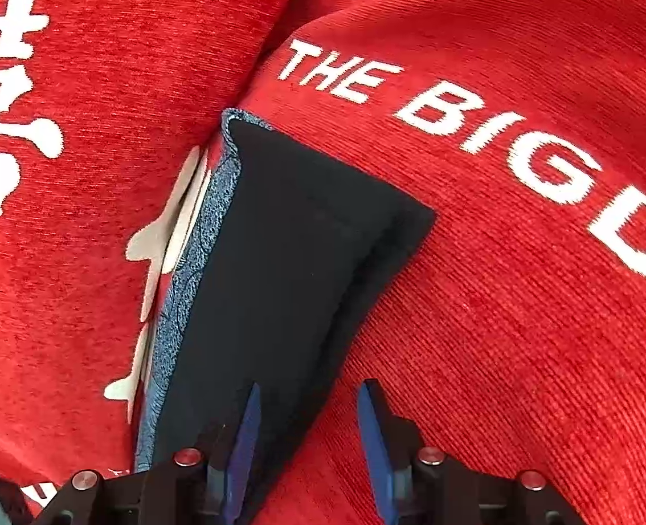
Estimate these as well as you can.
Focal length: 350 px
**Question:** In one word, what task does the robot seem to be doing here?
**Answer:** Grasping

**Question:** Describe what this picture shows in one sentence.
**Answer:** A two-fingered gripper is held over a black cloth item with a blue patterned edge, which lies on red fabric printed with white letters.

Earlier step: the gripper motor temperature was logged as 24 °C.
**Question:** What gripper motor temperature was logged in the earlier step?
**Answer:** The logged gripper motor temperature was 24 °C.

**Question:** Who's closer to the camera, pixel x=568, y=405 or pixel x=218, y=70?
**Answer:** pixel x=568, y=405

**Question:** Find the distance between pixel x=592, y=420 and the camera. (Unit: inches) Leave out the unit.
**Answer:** 2.9

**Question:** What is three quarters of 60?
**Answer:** It is 45.

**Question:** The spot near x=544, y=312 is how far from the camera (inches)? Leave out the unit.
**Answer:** 3.7

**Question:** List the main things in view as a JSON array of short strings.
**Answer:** ["red fabric with white lettering", "black cloth item with a blue patterned edge", "gripper fingers"]

